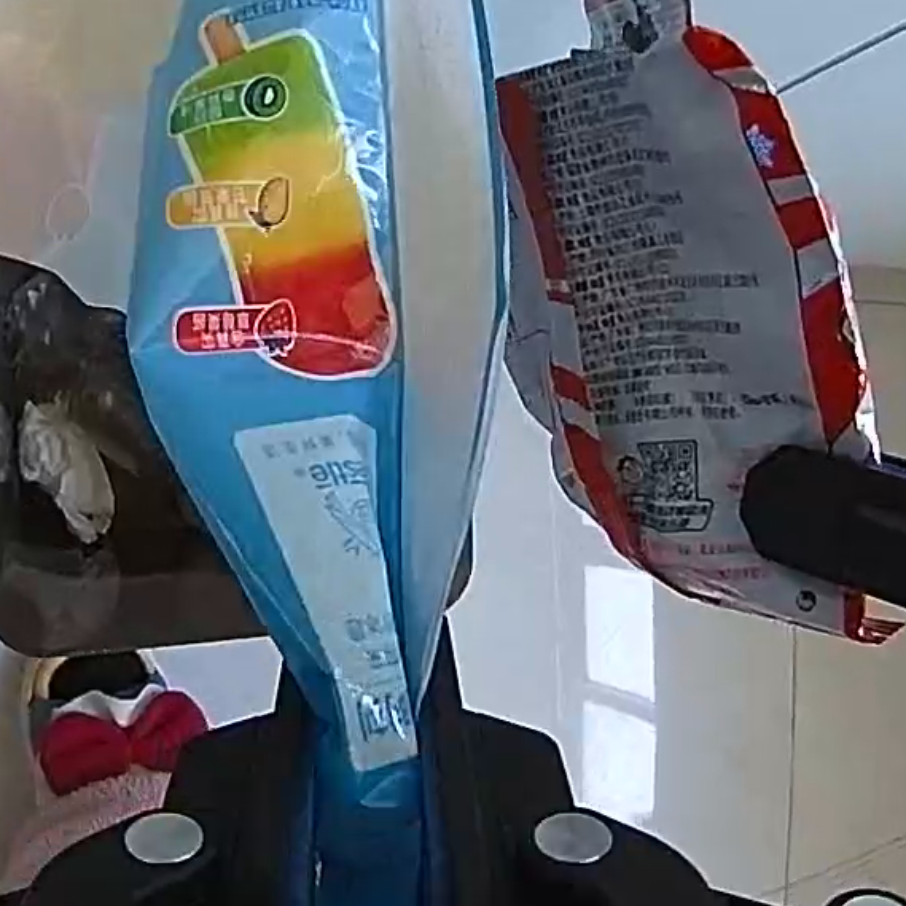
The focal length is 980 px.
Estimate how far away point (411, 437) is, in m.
0.103
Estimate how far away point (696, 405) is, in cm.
15.6
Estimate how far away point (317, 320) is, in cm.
10.6
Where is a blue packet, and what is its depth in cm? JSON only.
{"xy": [320, 171], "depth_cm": 11.1}
